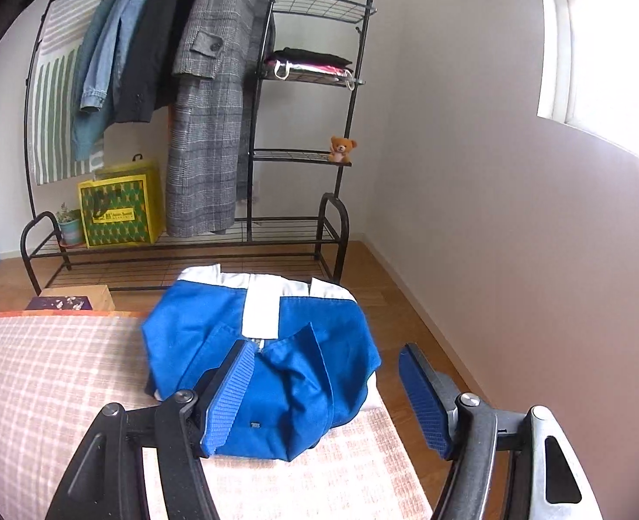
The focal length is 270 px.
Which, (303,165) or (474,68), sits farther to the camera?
(303,165)

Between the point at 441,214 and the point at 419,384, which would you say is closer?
the point at 419,384

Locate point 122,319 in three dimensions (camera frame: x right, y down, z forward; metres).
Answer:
(-0.438, 0.125, 0.463)

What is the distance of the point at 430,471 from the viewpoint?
50.8 cm

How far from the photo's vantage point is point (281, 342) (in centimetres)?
35.9

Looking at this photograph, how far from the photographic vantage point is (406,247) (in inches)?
48.35

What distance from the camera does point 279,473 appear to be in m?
0.278

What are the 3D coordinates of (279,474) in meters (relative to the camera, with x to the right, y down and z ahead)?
(-0.056, 0.293, 0.277)

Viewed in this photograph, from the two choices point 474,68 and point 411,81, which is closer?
point 474,68

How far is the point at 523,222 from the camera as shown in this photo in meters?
0.609

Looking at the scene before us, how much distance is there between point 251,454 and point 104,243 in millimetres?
988

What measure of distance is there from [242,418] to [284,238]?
119.3 centimetres

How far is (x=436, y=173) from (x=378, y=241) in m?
0.583

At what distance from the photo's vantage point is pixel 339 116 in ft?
4.058

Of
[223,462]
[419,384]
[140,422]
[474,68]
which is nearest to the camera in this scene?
[140,422]

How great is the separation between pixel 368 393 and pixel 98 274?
134.2 centimetres

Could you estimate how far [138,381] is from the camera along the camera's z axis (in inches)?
13.85

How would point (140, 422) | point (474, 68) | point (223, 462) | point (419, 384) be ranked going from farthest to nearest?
point (474, 68), point (223, 462), point (419, 384), point (140, 422)

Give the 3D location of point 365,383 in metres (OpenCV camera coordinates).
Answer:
(0.059, 0.157, 0.312)

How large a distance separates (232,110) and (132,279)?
2.837 feet

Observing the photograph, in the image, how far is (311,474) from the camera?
282 millimetres

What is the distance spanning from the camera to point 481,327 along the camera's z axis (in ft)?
2.509

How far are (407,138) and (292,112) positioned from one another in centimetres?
57.6
